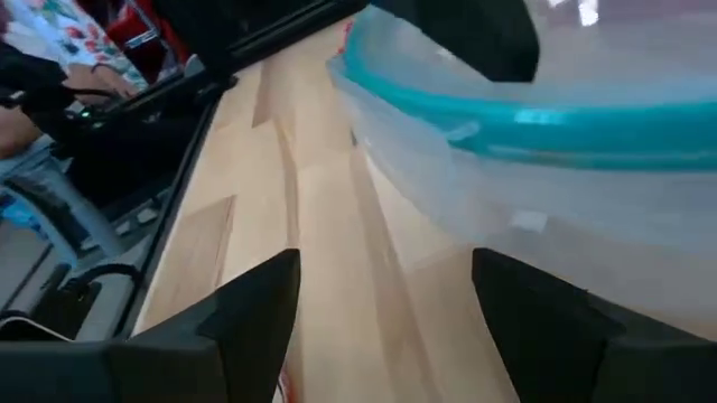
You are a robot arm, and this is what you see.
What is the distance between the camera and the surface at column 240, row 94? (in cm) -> 39.6 centimetres.
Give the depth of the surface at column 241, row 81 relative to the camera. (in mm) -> 434 millimetres.
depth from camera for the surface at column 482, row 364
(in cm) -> 10.1 centimetres.
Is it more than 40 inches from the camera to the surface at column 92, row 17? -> Yes.
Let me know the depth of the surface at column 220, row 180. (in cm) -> 26.4 centimetres.
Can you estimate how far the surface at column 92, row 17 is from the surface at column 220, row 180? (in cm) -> 182.8 centimetres.
